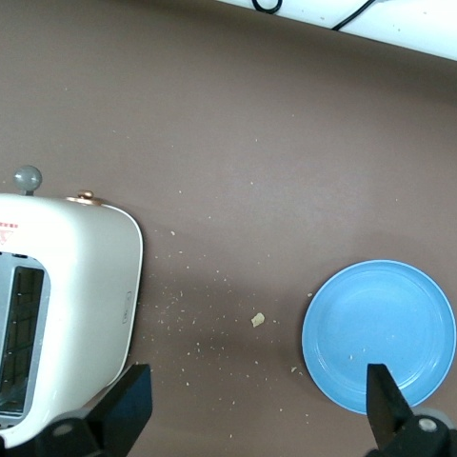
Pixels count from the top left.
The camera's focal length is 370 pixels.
end effector advance needed to reach the toaster: 151 mm
fingertip line-up move for the toaster: Left 182 mm, up 24 mm
